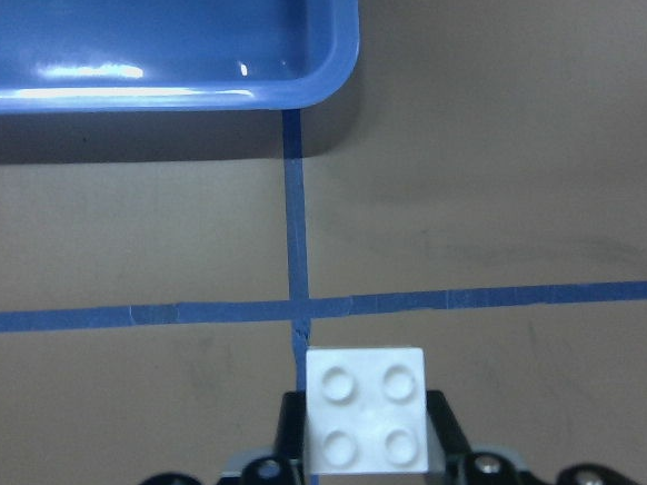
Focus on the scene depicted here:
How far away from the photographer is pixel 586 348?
27.0 cm

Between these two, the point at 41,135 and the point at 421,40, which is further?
the point at 421,40

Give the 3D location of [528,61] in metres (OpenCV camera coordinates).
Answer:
(0.117, -0.103, 0.294)

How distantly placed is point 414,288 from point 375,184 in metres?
0.059

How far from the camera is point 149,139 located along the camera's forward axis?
27.4 centimetres

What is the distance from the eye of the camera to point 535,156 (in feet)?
0.935

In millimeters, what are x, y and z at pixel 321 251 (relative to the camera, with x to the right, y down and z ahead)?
(-1, 5, 271)

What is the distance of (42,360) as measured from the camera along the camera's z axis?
10.04 inches

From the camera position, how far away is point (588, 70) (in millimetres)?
295

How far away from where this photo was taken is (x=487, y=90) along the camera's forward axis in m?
0.290

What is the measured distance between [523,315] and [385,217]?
8.8cm

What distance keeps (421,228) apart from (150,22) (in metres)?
0.187

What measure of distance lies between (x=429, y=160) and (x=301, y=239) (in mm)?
82

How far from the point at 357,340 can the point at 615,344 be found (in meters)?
0.136

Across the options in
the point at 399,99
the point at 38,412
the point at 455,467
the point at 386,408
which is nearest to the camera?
the point at 455,467

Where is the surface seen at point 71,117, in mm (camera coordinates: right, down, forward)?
(-133, -66, 273)

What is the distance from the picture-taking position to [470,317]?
0.884 ft

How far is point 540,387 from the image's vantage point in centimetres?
26.6

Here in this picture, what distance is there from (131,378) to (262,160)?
5.07 inches

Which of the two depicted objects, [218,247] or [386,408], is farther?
[218,247]

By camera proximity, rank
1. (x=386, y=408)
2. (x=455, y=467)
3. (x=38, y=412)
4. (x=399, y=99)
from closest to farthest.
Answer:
(x=455, y=467)
(x=386, y=408)
(x=38, y=412)
(x=399, y=99)

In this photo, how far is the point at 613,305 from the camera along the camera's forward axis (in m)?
0.274
